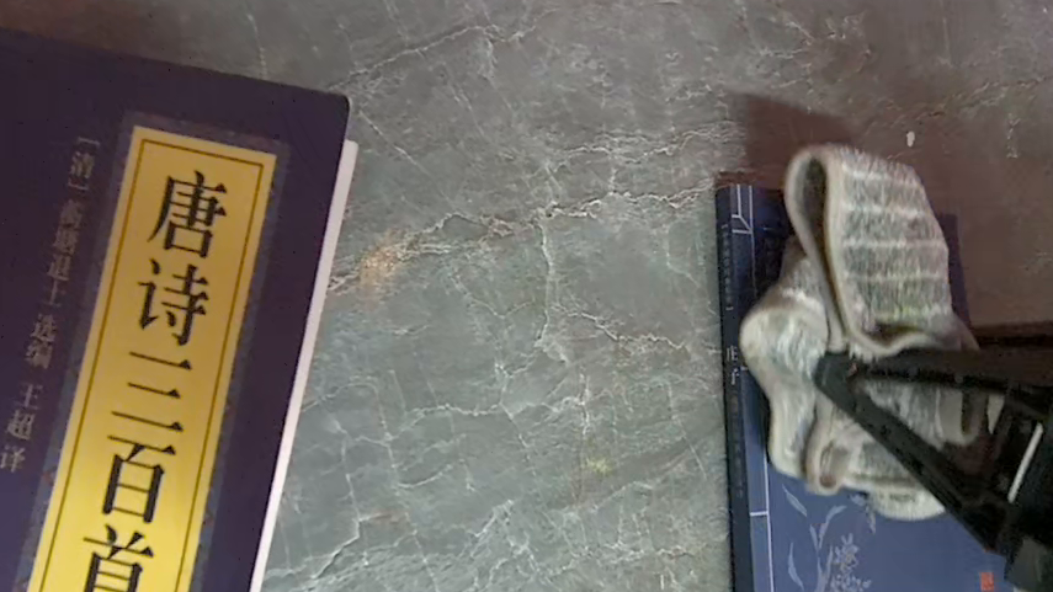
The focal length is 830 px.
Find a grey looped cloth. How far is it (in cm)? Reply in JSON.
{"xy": [856, 294], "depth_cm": 29.7}
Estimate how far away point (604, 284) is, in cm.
29.8
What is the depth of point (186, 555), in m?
0.157
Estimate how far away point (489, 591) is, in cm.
26.2
